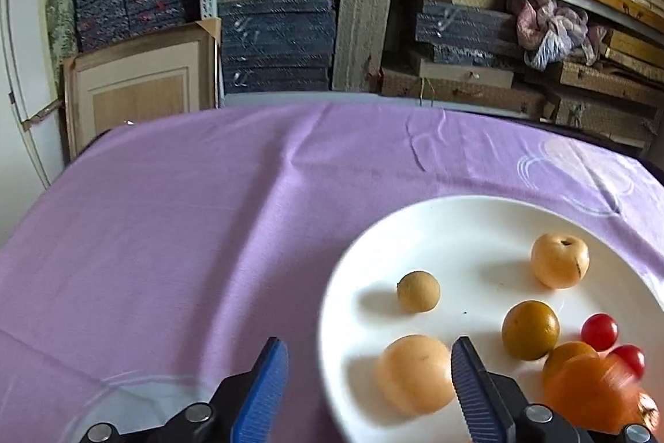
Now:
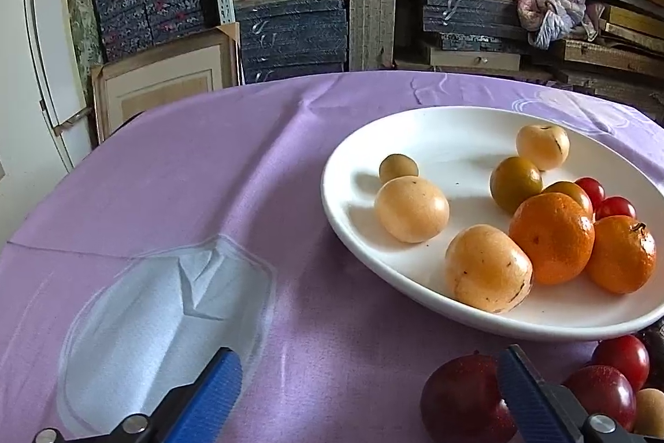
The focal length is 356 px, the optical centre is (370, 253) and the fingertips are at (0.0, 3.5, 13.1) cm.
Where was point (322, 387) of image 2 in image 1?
out of view
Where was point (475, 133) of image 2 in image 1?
[487, 233]
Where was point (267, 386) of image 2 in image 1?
out of view
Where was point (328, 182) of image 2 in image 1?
[325, 329]
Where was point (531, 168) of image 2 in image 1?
[549, 312]
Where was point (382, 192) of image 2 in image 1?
[388, 358]
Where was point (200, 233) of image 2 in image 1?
[175, 359]
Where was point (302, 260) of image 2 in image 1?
out of view
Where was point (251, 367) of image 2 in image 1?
out of view
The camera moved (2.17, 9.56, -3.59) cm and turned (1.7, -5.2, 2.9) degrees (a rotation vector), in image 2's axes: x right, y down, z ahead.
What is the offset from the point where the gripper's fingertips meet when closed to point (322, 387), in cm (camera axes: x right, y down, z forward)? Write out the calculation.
Match in image 1: out of view, so can't triangulate
Estimated depth: about 14.9 cm
Right of the camera: about -2.1 cm
Down from the camera: about 5.9 cm
Offset = (right, down, depth) - fingertips = (-2.1, 5.9, 14.9) - (0.0, 3.5, 13.1) = (-2.1, 2.4, 1.8) cm
Between the fingers? no
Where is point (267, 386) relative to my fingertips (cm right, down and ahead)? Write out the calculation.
Match in image 1: out of view, so can't triangulate
Estimated depth: about 14.4 cm
Right of the camera: about -4.5 cm
Down from the camera: about 5.8 cm
Offset = (right, down, depth) - fingertips = (-4.5, 5.8, 14.4) - (0.0, 3.5, 13.1) = (-4.5, 2.3, 1.3) cm
Between the fingers? no
